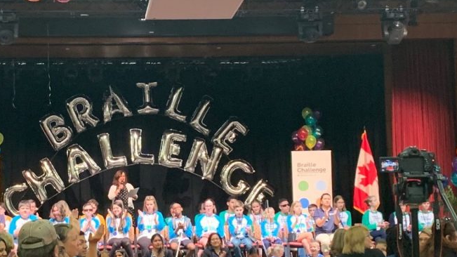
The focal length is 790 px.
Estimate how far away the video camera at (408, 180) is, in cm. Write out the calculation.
Opposite edges: (401, 151), (428, 199)
Actual size ≈ 26.9 cm
Apparent size = sqrt((428 - 401)^2 + (199 - 151)^2) = 55 px
Distance from the camera = focal length * actual size / apparent size = 790 * 26.9 / 55 = 386.4 cm
